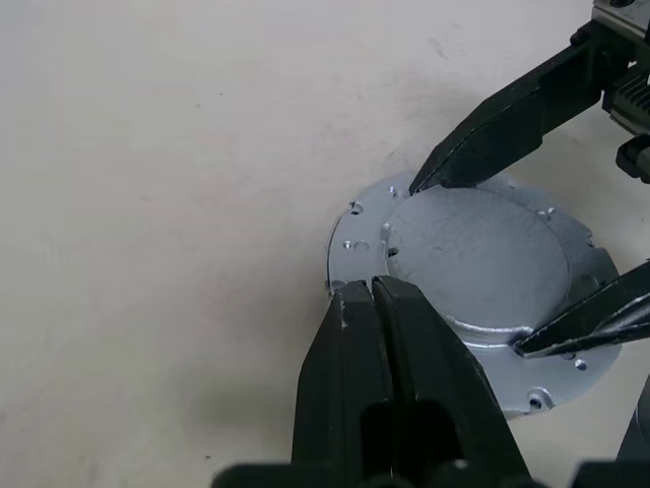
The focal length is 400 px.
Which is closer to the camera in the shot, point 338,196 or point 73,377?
point 73,377

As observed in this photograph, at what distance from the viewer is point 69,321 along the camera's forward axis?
0.454ft

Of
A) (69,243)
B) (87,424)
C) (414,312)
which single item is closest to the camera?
(414,312)

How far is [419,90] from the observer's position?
0.222m

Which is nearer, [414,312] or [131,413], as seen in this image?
[414,312]

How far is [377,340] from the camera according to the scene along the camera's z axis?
2.76 inches

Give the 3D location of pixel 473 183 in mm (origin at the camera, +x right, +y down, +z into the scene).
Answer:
(55, -23, 149)

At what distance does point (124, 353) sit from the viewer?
0.134 meters

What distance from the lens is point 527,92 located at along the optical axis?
0.133 m

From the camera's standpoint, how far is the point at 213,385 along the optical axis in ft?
0.432

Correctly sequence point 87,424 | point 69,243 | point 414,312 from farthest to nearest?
point 69,243 > point 87,424 > point 414,312

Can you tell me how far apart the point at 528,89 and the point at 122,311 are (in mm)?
160

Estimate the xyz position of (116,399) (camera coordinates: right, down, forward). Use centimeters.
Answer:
(-6.7, 4.9, 12.7)

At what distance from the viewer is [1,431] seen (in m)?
0.120

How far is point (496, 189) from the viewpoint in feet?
0.496

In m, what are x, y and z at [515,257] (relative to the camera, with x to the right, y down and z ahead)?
(0.061, 0.004, 0.129)

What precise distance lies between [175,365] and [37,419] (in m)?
0.043

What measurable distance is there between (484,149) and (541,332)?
0.066 metres

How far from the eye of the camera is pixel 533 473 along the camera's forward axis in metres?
0.127

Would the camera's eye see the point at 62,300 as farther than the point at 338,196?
No

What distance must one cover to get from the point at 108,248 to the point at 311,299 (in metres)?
0.081

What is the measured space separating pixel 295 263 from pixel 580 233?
10.3cm

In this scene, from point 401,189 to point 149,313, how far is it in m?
0.102
